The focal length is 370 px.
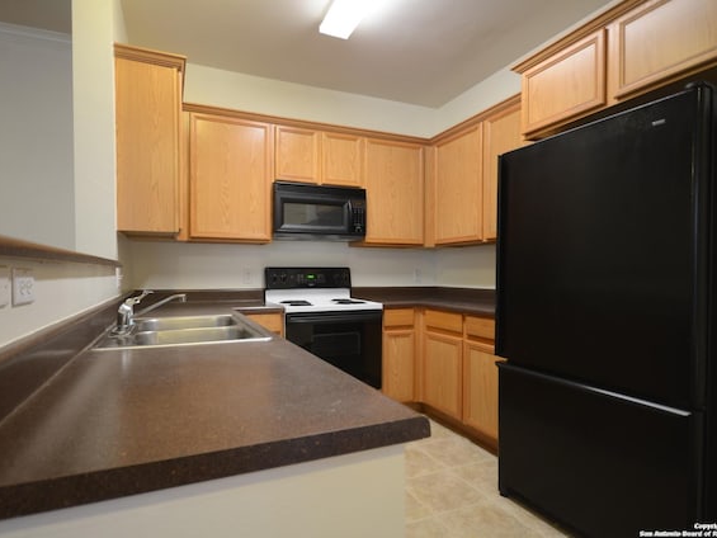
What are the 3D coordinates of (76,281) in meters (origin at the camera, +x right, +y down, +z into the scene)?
(-0.81, 0.04, 1.03)

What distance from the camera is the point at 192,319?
1829 millimetres

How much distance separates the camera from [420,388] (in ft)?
9.54

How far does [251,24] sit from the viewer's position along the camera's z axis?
232 centimetres

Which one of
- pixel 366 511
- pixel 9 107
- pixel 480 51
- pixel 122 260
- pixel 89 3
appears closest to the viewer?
pixel 366 511

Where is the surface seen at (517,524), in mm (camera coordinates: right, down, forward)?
(705, 1144, 1693)

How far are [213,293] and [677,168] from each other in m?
2.71

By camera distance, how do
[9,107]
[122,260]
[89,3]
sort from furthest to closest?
[122,260] → [89,3] → [9,107]

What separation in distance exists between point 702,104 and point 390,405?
1.36 m

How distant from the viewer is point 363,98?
11.1ft

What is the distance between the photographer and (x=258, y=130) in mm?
2702

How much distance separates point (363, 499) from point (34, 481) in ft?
1.46

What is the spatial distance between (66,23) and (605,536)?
9.85 feet

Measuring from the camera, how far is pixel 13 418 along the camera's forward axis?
573 mm

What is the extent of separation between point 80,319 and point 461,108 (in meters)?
3.29

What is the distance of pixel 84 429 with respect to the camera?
546mm

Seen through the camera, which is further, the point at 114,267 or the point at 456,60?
the point at 456,60

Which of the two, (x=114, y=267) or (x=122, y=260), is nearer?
(x=114, y=267)

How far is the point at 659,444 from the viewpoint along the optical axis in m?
1.27

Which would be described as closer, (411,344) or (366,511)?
(366,511)

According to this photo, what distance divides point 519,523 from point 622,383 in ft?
2.73

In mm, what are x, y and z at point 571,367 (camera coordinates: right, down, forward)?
(862, 400, 1550)

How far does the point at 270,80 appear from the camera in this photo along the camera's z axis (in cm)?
302
